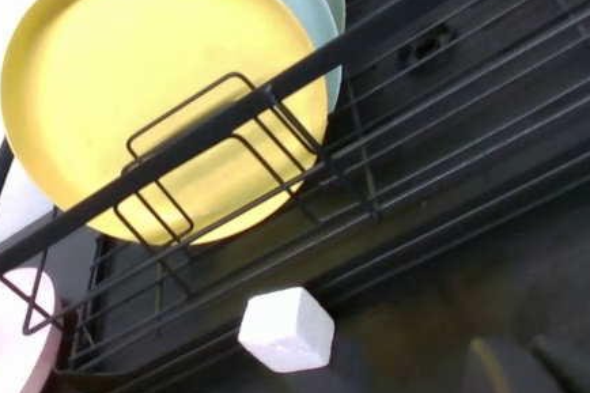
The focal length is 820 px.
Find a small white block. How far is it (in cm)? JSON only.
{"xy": [287, 329], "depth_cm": 41.7}
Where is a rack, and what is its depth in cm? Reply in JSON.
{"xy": [484, 53], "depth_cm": 49.9}
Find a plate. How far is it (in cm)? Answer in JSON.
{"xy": [133, 30], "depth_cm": 47.3}
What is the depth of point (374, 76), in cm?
55.3
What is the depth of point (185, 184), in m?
0.514
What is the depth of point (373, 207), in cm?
43.5
